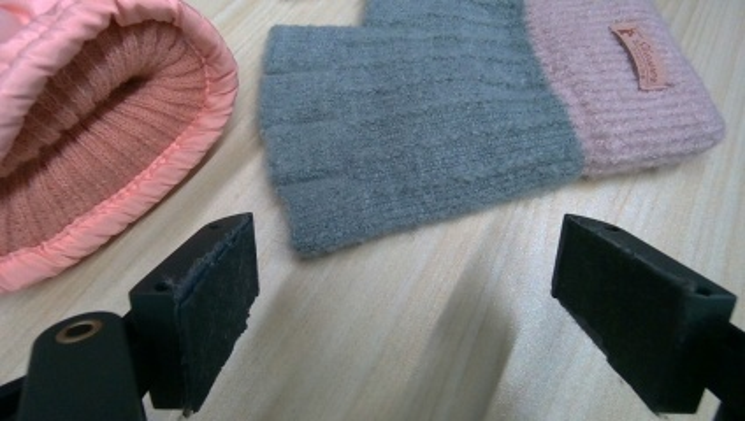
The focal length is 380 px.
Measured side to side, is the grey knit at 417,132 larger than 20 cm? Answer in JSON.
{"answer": false}
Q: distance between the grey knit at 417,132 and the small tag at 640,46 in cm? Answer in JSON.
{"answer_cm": 10}
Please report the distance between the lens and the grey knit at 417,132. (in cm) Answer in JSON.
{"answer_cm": 13}
